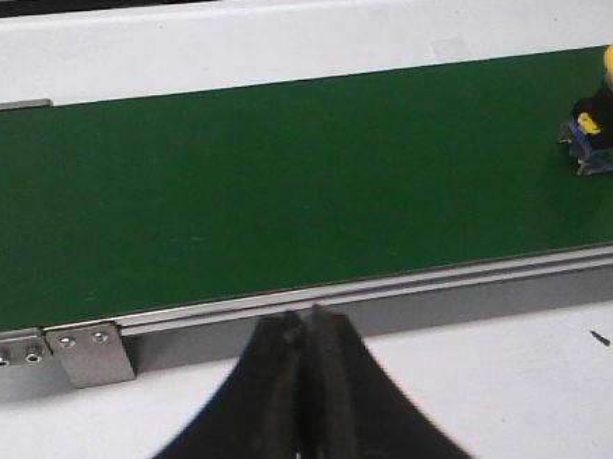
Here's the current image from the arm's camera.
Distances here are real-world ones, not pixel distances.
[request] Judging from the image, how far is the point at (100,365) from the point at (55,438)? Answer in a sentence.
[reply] The Euclidean distance from the point at (100,365) to the point at (55,438) measures 4.7 cm.
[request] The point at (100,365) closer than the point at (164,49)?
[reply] yes
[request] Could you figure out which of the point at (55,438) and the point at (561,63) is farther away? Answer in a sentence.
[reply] Of the point at (55,438) and the point at (561,63), the one farther from the camera is the point at (561,63).
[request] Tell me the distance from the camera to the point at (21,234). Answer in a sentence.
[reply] The z-distance from the camera to the point at (21,234) is 36.5 cm.
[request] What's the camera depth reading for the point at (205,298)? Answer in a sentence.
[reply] The point at (205,298) has a depth from the camera of 34.7 cm.
